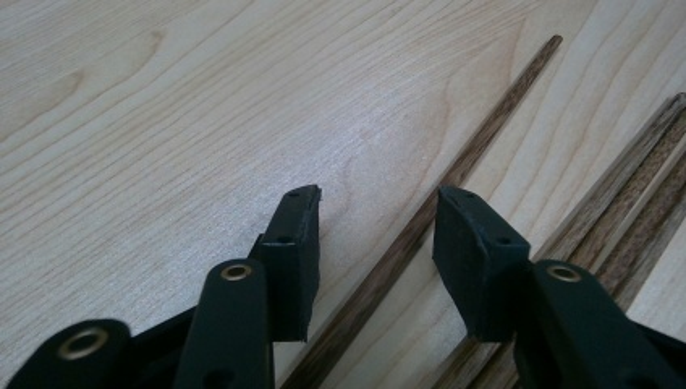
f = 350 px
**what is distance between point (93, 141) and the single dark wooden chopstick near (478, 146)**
About 13.6 cm.

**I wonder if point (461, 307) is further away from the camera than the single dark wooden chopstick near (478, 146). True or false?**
False.

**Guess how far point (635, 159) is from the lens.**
About 12.5 cm.

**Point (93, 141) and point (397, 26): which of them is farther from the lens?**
Point (397, 26).

